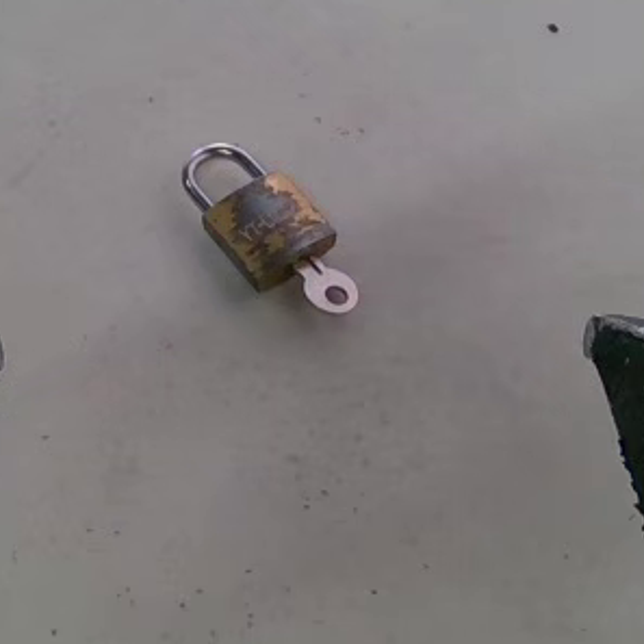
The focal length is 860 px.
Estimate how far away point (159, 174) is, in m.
0.231
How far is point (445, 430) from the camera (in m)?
0.186
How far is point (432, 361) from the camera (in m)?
0.196
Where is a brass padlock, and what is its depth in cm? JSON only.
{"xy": [265, 224], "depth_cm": 20.5}
